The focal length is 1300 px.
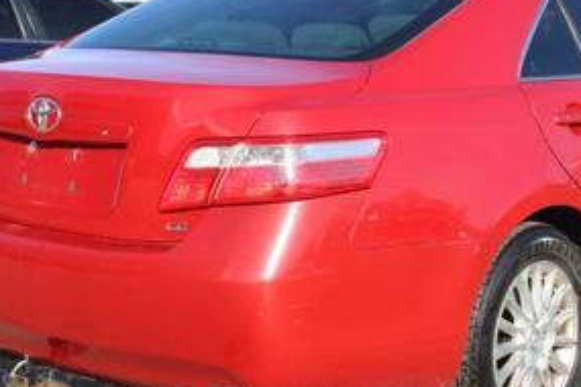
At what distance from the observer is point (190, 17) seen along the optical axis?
4502mm

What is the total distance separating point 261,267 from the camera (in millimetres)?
3359

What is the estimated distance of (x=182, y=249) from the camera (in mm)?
3442

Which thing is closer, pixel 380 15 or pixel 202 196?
pixel 202 196

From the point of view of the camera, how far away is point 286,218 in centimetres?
339

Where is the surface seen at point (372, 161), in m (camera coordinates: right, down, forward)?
(0.22, -0.09, 3.51)

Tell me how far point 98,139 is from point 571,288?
1591 millimetres

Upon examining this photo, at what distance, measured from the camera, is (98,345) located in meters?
3.61

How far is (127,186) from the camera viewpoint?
11.7 feet

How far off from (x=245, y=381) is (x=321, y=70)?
911 millimetres

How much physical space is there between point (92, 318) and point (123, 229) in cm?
26

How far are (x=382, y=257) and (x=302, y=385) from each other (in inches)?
15.7

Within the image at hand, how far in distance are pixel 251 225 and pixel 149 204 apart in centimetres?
31

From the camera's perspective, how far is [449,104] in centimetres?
376

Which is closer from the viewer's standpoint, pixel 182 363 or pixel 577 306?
pixel 182 363

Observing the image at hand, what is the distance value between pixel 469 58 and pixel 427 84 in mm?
257

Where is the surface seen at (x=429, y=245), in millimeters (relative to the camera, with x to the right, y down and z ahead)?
(384, 144, 3597)

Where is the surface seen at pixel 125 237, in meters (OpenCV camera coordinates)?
(-0.44, 0.12, 3.56)

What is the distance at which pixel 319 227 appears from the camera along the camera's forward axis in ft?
11.2

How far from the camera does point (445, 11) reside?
4.05 metres

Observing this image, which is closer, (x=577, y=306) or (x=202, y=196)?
(x=202, y=196)
